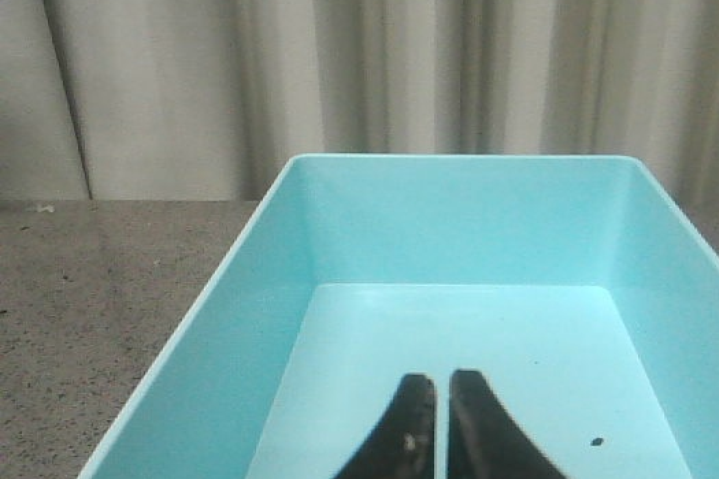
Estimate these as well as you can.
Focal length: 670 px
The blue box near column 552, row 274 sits 39 centimetres from the gripper's fingertips.
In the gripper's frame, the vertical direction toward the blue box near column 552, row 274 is down.
